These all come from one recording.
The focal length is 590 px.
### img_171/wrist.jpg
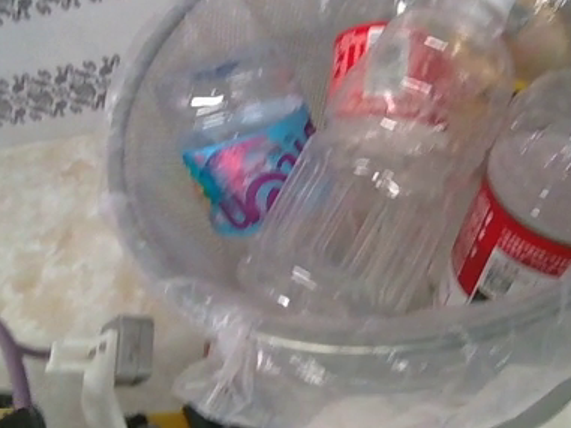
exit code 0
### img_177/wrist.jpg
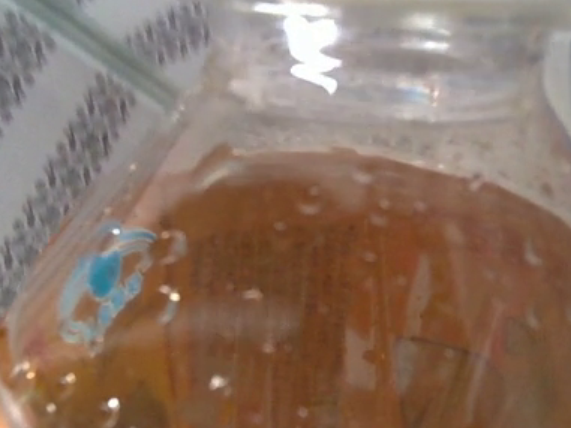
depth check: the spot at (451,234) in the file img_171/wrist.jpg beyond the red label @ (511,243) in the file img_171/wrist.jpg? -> yep
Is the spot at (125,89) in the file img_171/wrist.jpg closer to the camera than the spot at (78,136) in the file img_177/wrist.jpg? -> yep
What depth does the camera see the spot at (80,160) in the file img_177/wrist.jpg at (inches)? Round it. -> 33
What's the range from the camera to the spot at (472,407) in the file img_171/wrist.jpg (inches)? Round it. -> 7
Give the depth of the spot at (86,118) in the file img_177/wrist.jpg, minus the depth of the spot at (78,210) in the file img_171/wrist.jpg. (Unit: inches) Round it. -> 7
